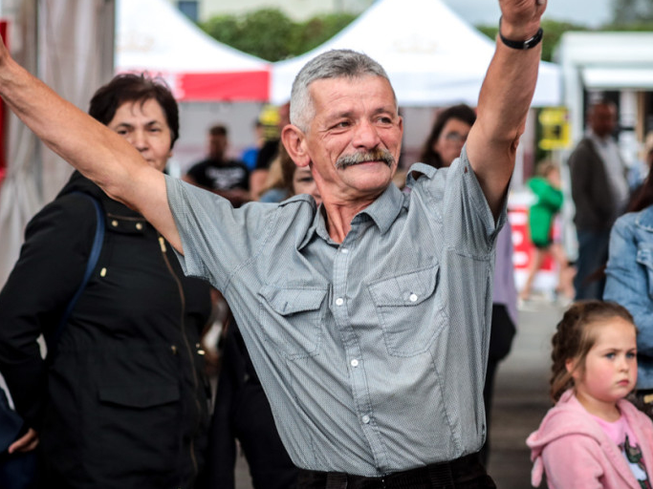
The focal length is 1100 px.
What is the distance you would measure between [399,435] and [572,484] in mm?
1222

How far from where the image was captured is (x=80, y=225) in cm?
343

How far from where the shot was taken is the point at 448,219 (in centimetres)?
240

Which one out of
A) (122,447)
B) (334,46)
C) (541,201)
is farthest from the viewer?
(541,201)

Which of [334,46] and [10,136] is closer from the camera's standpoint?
[10,136]

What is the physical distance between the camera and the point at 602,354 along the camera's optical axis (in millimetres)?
3559

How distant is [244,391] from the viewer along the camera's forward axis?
3.99m

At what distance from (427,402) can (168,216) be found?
2.48ft

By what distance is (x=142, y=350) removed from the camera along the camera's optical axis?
347 centimetres

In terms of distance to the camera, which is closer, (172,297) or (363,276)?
(363,276)

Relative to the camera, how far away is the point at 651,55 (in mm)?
16925

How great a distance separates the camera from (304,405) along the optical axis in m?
2.46

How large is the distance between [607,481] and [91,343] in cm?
166

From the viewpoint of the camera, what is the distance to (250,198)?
8.51 meters

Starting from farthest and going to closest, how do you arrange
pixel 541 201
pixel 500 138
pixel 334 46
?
pixel 541 201, pixel 334 46, pixel 500 138

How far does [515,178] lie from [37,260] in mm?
20035

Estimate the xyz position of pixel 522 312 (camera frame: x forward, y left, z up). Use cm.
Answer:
(1589, -285, -100)

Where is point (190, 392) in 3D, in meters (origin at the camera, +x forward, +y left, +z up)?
(3.59, 0.44, -0.48)

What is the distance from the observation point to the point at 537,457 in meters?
3.66

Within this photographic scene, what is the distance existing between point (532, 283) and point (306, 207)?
15174mm

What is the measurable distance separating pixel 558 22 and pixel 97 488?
34.5 m

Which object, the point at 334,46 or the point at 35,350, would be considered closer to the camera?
the point at 35,350

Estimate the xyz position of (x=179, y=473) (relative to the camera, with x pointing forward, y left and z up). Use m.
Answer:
(3.53, 0.47, -0.73)
